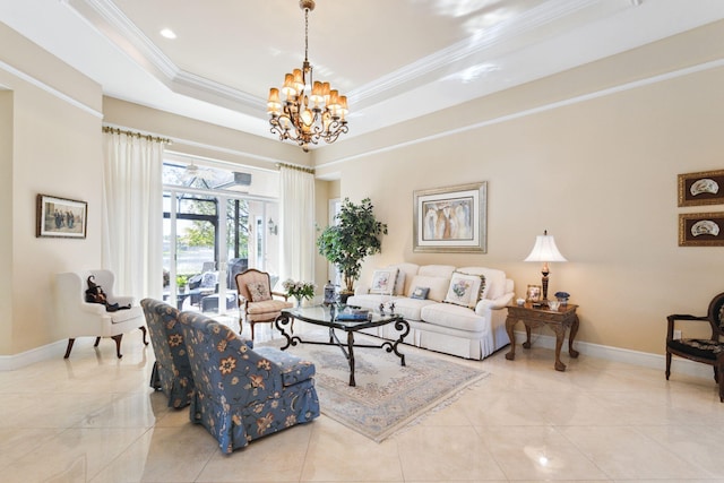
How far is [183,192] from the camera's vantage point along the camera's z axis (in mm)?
5930

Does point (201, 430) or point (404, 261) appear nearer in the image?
point (201, 430)

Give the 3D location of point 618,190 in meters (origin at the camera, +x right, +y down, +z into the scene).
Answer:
(2.97, -0.59, 3.87)

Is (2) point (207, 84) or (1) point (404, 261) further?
(1) point (404, 261)

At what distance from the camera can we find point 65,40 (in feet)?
12.1

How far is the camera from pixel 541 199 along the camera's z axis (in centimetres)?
445

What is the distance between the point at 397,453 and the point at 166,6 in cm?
456

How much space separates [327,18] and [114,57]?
258 centimetres

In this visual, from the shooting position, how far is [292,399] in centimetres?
247

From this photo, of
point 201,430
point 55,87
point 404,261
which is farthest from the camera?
point 404,261

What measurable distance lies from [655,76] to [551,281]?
2.53 meters

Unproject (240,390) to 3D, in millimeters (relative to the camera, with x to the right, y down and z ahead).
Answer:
(-799, 981, 2191)

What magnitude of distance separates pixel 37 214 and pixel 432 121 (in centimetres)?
551

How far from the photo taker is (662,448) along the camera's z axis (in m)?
2.24

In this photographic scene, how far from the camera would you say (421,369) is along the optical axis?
3.67m

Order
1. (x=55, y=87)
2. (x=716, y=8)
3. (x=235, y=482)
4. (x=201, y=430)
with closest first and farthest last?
(x=235, y=482), (x=201, y=430), (x=716, y=8), (x=55, y=87)

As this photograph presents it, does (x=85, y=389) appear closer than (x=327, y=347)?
Yes

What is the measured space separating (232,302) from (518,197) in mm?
5396

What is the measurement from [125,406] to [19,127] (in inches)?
130

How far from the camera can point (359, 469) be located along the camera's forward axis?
6.69 ft

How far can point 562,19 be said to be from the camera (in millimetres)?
3428

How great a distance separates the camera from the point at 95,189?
466 cm

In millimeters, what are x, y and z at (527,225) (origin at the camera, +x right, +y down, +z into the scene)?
(2270, -217, 4570)
